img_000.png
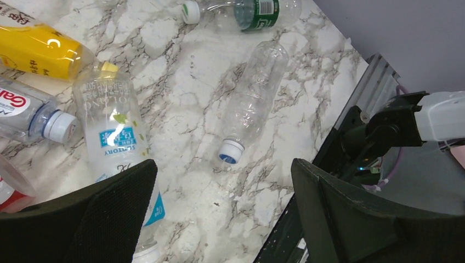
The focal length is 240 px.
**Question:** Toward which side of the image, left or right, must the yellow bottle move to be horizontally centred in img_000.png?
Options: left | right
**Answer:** right

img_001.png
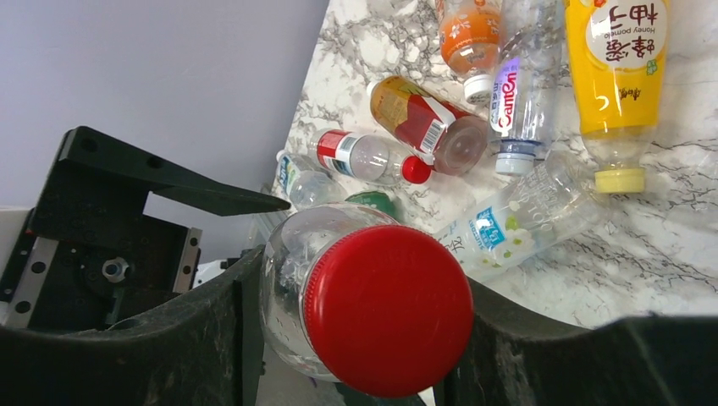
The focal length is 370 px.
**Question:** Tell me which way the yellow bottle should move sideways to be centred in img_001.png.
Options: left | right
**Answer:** left

